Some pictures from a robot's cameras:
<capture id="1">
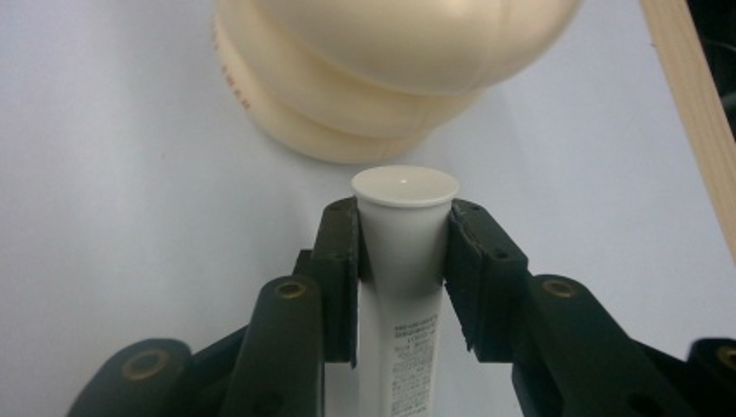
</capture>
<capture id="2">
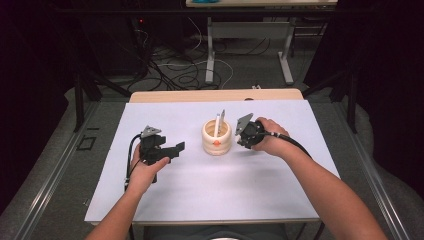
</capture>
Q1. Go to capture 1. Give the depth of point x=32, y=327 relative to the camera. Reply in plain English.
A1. The depth of point x=32, y=327 is 123mm.

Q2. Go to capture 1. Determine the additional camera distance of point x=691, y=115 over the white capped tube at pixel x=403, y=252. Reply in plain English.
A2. The front-to-back separation from the white capped tube at pixel x=403, y=252 back to point x=691, y=115 is 202mm.

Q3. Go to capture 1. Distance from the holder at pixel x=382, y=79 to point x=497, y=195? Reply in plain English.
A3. The distance of point x=497, y=195 from the holder at pixel x=382, y=79 is about 124mm.

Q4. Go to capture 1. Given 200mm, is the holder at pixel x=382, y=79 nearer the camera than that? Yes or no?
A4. Yes

